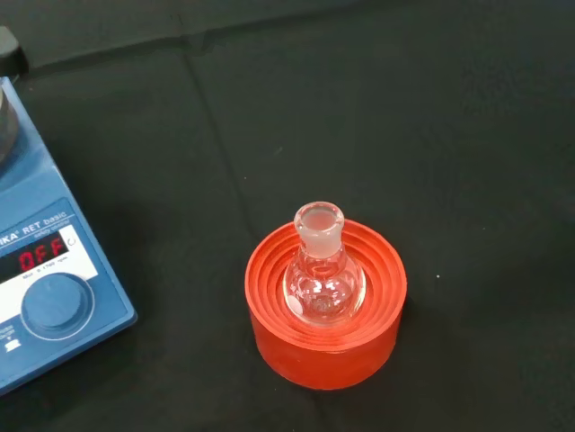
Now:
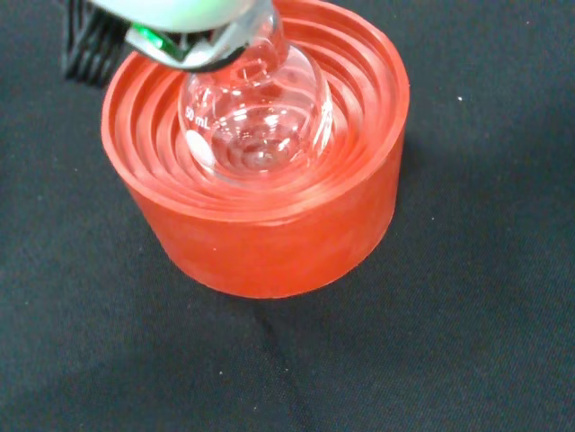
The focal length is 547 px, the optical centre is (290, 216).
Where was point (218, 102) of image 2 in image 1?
[307, 281]
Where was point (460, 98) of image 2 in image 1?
[438, 276]
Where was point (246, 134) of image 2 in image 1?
[319, 299]
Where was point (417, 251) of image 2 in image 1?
[407, 369]
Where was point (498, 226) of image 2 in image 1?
[455, 359]
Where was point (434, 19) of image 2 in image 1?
[429, 217]
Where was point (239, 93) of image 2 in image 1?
[318, 279]
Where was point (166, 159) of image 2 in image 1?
[273, 303]
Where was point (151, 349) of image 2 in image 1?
[254, 412]
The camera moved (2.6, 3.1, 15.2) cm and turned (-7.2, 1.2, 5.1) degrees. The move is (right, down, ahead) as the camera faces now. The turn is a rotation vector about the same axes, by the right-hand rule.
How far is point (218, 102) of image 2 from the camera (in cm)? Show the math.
In image 1: (307, 281)
Lens distortion: small
With the camera's turn undone = (307, 281) rotated by (7.2, -1.2, -5.1) degrees = (298, 211)
Parallax in y = 211 - 102 = 109 px
Pixels from centre = 211 - 216 = -5 px
Depth = (focal length * move down - pixels from centre * move ahead) / parallax = (547 * 3.1 - (-5) * 15.2) / 109 = (1695.7 - (-76)) / 109 = 1771.7 / 109 = 16.3 cm
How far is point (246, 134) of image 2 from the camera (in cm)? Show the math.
In image 1: (319, 299)
Lens distortion: small
With the camera's turn undone = (319, 299) rotated by (7.2, -1.2, -5.1) degrees = (311, 227)
Parallax in y = 227 - 134 = 93 px
Pixels from centre = 227 - 216 = 11 px
Depth = (focal length * move down - pixels from centre * move ahead) / parallax = (547 * 3.1 - 11 * 15.2) / 93 = (1695.7 - 167.2) / 93 = 1528.5 / 93 = 16.4 cm
